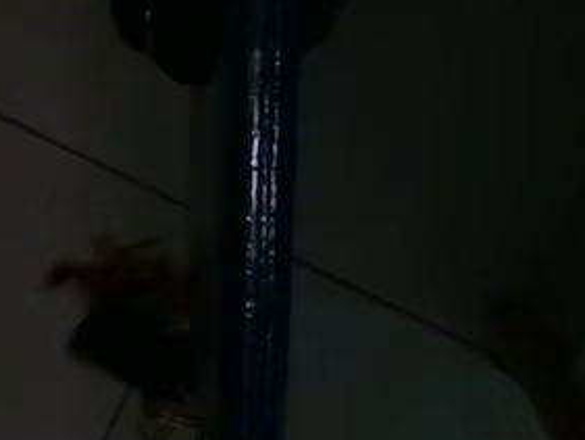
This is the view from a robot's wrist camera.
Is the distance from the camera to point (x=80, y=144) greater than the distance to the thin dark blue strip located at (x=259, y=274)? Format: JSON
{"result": true}
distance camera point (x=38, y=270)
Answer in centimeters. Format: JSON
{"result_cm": 66.7}
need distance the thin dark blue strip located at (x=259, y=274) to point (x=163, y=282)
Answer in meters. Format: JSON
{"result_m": 0.626}
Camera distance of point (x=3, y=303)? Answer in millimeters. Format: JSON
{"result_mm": 668}
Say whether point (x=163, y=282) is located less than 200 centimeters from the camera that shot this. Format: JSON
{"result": true}
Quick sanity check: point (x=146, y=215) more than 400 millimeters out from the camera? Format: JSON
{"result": true}
